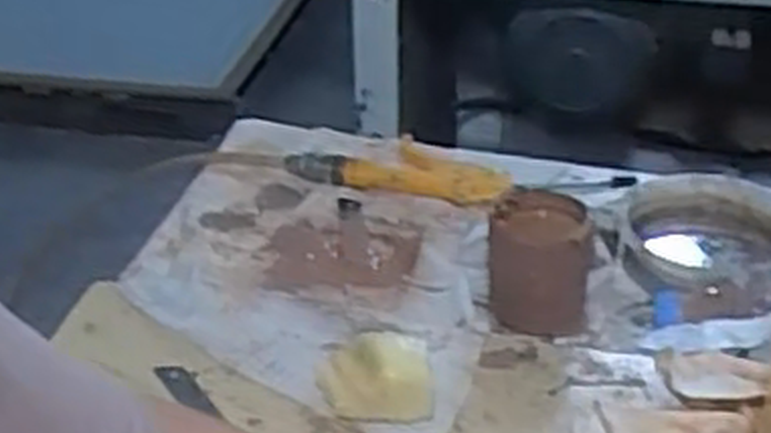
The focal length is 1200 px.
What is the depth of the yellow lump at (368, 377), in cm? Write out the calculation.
Edge pixels: (317, 379), (434, 379)
Actual size ≈ 6.8 cm
Size in the image = 434 − 317 = 117 px
Distance = focal length × actual size ÷ size in the image = 1200 × 6.8 ÷ 117 = 69.7 cm
